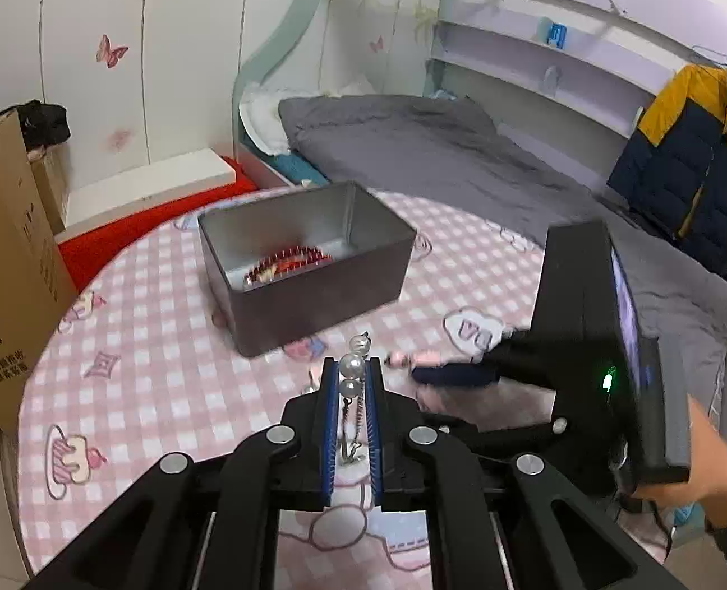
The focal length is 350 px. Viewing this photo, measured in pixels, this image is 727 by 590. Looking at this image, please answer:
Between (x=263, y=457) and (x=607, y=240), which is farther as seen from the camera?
(x=607, y=240)

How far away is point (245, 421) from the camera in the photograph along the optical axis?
7.69 inches

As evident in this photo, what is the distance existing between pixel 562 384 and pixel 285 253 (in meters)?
0.260

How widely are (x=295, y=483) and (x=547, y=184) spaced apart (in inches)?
50.22

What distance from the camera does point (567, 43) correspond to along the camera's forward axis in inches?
41.21

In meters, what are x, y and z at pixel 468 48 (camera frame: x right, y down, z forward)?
(0.575, -1.311, 1.454)

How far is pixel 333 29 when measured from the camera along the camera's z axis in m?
1.200

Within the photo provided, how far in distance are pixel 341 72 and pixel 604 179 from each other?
1308mm

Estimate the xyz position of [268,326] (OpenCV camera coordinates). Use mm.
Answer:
(-61, 20, 217)

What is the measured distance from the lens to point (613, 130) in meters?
1.044

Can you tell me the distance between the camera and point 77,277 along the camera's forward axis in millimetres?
830

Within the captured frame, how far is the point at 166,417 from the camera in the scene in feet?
0.605

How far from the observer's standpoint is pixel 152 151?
1090mm

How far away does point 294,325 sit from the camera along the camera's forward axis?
9.17 inches

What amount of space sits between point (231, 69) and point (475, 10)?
1309 mm

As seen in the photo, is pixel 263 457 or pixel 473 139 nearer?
pixel 263 457

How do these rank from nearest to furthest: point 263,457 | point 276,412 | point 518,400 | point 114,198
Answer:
point 263,457 → point 276,412 → point 518,400 → point 114,198

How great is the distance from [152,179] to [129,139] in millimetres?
224

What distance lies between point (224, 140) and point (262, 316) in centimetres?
135.8

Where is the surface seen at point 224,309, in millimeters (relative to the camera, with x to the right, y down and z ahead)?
(-99, 10, 233)

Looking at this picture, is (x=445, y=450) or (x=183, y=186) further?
(x=183, y=186)

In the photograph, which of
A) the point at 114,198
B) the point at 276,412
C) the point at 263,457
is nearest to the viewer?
the point at 263,457

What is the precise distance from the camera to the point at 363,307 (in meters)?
0.269
